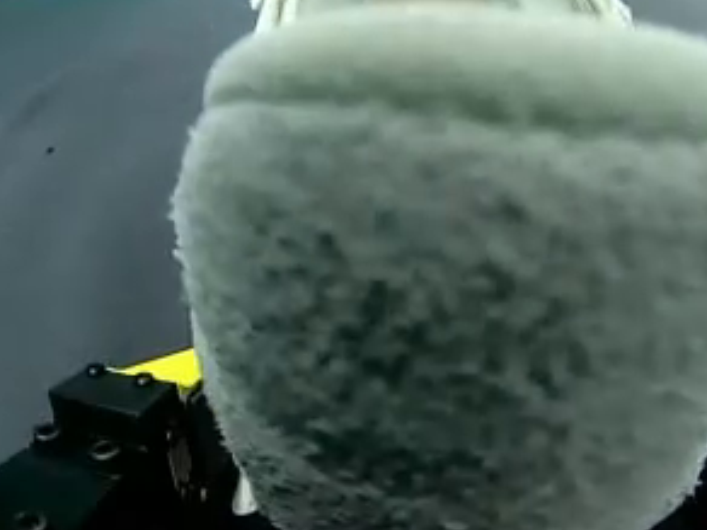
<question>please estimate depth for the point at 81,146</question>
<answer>20.7 cm.</answer>
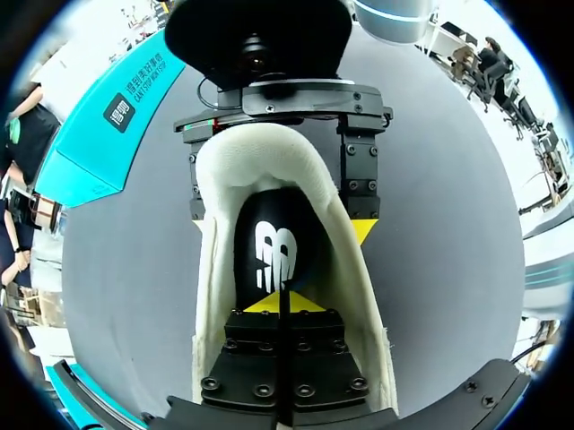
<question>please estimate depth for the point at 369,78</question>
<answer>21.9 cm.</answer>
